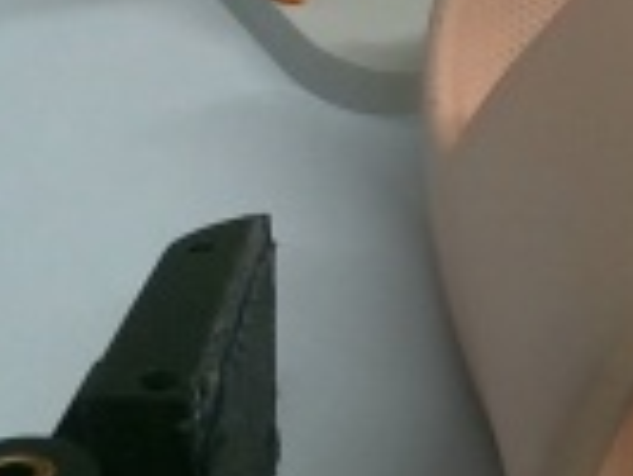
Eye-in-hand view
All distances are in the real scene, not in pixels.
point <573, 54> distance from point <468, 416> = 78 millimeters.
which farther point <292, 373> or point <573, 54> = Point <292, 373>.
closest to lens, point <49, 92> or point <468, 416> = Point <468, 416>.
depth reading for point <554, 88> = 118 millimeters.
point <368, 197> distance from lens = 209 millimeters.
camera depth of point <387, 64> = 226 millimeters.
point <49, 92>–point <368, 197> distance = 68 millimeters.
real distance point <554, 88> to point <292, 373> = 76 millimeters.
